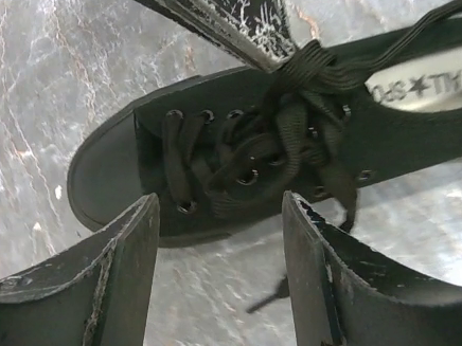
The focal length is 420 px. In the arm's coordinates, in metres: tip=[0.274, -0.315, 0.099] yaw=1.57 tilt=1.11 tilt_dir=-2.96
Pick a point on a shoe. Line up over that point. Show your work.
Shoe: at (380, 108)
Where the gripper would land: (256, 211)
Error right in the image ~ 0.057 m
Error up in the image ~ 0.037 m
Image right, in the arm's axes = (cos(yaw), sin(yaw)) = (cos(1.57), sin(1.57)) = (0.001, 1.000)
Image up, in the arm's axes = (-sin(yaw), cos(yaw)) = (-1.000, 0.001)
Move = error right * image right + error up * image up = 0.057 * (0.001, 1.000) + 0.037 * (-1.000, 0.001) = (-0.037, 0.057) m
Goal = tip + move = (0.274, -0.315) + (-0.037, 0.057) = (0.237, -0.258) m
Distance to move = sqrt((-0.037)**2 + 0.057**2) = 0.068 m
Already lined up (within 0.02 m)? 0.068 >= 0.02, so no
